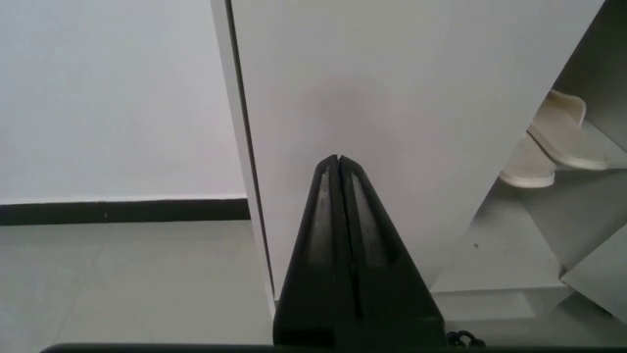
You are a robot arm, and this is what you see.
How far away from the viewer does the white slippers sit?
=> 41.1cm
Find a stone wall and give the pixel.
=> No stone wall visible
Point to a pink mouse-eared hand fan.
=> Not in this picture
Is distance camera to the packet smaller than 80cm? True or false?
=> Not in frame
